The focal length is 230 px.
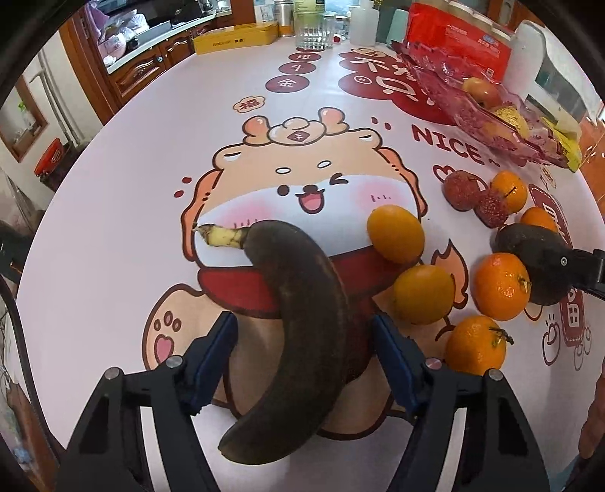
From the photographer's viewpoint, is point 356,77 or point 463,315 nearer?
point 463,315

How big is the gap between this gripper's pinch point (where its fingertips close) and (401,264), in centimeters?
7.0

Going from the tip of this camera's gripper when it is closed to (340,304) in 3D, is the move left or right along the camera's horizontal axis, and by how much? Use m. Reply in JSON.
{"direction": "right", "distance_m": 0.017}

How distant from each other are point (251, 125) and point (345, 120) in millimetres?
92

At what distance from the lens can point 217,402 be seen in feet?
0.341

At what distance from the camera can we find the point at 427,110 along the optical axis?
0.721 feet

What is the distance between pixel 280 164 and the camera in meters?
0.170

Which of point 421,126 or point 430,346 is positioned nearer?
point 430,346

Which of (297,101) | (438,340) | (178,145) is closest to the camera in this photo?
(438,340)

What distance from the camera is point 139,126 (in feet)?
0.706

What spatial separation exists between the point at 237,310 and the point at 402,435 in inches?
4.78

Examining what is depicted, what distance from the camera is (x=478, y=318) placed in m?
0.096

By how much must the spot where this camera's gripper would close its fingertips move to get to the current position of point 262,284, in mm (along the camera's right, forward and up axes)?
(-22, 1, 19)

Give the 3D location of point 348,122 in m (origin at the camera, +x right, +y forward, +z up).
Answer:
(0.046, 0.196, 0.131)

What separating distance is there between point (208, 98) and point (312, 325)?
289 mm

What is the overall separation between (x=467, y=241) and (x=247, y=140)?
0.656 ft

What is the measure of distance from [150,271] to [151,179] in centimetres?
9.4

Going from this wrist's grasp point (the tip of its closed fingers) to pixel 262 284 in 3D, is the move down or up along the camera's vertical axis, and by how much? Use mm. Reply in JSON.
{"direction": "up", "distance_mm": 19}

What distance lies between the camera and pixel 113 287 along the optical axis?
130 mm

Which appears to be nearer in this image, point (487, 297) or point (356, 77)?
point (487, 297)

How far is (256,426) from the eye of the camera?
82mm

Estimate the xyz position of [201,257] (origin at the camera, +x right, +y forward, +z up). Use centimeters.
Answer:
(-6.3, 13.9, -0.1)

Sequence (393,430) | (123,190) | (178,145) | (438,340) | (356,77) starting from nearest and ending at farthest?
(393,430) < (438,340) < (123,190) < (178,145) < (356,77)

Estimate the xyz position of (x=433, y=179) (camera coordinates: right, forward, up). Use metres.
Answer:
(0.112, 0.167, 0.065)

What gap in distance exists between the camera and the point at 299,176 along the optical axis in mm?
164

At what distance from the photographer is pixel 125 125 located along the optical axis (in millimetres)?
225

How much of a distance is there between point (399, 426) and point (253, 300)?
113mm
